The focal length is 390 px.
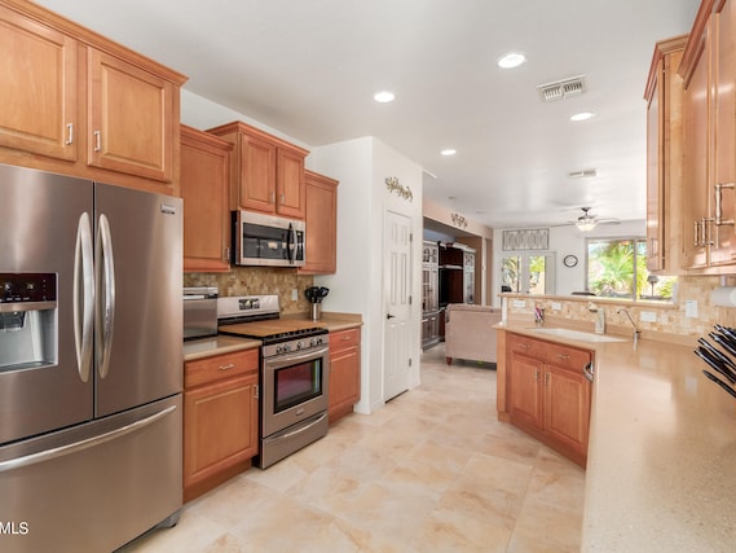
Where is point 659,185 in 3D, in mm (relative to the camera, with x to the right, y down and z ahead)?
(1350, -421, 1856)

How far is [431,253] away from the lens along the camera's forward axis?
7.74m

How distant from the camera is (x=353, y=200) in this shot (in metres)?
3.95

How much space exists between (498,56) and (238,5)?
61.3 inches

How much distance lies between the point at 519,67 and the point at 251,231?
2200mm

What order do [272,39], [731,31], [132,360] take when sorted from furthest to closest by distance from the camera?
[272,39] > [132,360] > [731,31]

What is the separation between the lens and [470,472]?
274 centimetres

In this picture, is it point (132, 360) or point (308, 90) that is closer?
point (132, 360)

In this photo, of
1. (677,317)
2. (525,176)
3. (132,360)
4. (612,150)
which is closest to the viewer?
(132,360)

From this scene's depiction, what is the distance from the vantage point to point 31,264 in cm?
147

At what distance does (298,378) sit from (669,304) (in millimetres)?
2723

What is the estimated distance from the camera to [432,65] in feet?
8.36

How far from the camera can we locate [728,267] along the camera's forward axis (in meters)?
1.09

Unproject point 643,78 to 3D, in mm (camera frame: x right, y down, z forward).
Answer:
(1893, -1365, 2746)

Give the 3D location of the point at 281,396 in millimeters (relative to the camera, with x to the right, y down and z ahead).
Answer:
(-644, 886, 2816)

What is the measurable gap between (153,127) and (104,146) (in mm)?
309

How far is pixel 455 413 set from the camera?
153 inches

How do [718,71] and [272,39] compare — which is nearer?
[718,71]

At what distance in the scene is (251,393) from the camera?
2594mm

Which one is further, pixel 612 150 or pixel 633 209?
pixel 633 209

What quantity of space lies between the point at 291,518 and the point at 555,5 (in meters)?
3.07

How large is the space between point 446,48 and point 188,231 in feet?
6.61

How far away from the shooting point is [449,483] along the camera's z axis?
258 centimetres
